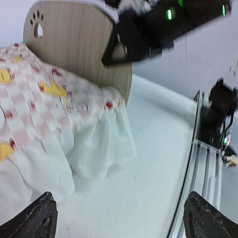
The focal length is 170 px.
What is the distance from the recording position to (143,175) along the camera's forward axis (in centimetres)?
33.7

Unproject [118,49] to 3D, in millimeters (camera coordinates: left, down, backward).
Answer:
(1, -95, -220)

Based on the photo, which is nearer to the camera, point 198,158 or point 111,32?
point 111,32

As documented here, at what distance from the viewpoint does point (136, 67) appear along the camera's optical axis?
0.672 metres

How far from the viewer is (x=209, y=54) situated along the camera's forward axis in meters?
0.523

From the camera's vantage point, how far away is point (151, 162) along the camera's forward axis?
368mm

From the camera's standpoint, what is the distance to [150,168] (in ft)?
1.160

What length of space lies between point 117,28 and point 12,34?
1.961 ft

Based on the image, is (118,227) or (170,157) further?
(170,157)

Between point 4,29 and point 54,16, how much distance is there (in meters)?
0.420

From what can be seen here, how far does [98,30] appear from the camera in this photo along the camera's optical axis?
23.8cm

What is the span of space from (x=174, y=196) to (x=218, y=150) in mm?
196

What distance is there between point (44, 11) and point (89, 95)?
204mm

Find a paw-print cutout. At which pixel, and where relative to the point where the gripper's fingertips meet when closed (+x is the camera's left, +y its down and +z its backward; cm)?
(37, 22), offset (17.0, -24.9, -18.9)

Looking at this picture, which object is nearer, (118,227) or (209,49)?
(118,227)

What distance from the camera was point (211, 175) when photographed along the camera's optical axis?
349 millimetres

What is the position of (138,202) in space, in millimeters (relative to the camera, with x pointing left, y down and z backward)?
(-35, 155, -288)

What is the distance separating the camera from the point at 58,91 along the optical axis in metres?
0.235
